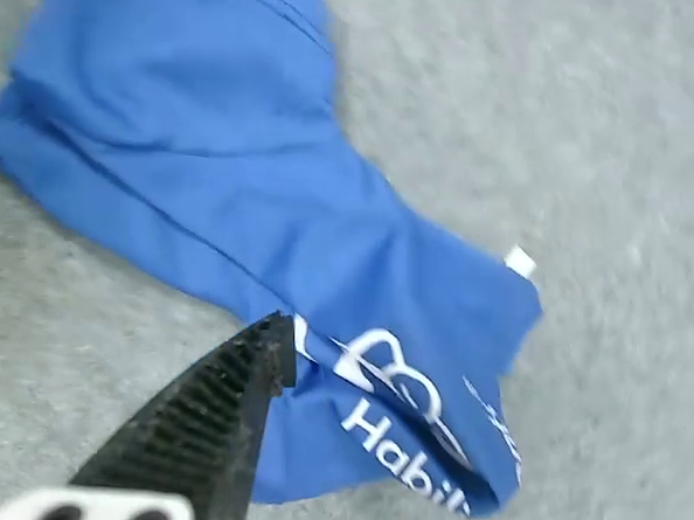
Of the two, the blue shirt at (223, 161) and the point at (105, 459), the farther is the blue shirt at (223, 161).
